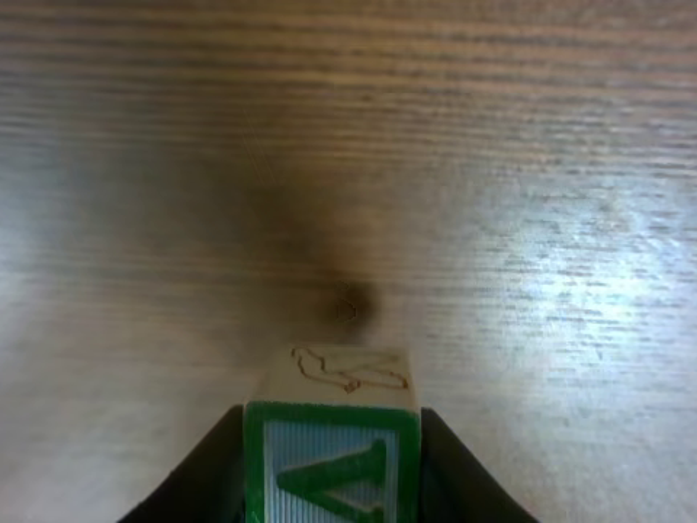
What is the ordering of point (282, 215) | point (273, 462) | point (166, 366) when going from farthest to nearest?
point (166, 366) → point (282, 215) → point (273, 462)

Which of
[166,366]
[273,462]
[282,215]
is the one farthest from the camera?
[166,366]

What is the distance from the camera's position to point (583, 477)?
0.144 metres

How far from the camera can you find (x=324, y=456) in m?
0.077

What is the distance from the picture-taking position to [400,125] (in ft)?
0.297

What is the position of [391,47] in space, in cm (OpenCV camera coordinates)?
(0.8, -3.8, 8.3)

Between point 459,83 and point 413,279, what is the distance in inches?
1.68

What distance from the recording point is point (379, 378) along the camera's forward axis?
88 mm

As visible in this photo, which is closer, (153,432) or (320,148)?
(320,148)

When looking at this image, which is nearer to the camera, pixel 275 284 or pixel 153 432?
pixel 275 284

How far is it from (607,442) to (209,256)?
0.397 feet

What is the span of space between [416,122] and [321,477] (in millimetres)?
65

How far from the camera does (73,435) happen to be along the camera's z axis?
0.446 ft

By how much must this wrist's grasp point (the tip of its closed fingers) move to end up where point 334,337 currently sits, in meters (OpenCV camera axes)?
(0.001, -0.016, 0.022)

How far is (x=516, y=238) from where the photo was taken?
0.337ft

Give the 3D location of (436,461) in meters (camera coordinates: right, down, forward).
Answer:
(0.013, 0.031, 0.073)

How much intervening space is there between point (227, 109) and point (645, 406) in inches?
5.08

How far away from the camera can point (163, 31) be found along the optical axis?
82 millimetres

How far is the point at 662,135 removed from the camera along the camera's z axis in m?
0.092

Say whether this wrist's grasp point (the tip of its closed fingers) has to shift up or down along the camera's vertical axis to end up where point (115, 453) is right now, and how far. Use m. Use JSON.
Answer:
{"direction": "down", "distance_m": 0.024}

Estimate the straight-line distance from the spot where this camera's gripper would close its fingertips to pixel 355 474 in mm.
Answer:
19

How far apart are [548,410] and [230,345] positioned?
0.284ft

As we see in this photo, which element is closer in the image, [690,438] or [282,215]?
[282,215]

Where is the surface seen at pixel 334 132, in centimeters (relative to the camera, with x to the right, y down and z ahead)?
(-0.3, -2.5, 9.1)

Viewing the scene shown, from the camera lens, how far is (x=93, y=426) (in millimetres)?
134

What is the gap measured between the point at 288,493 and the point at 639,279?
0.088m

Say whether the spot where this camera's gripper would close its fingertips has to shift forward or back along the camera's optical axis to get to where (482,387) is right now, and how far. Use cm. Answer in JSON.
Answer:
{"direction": "forward", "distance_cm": 3.0}
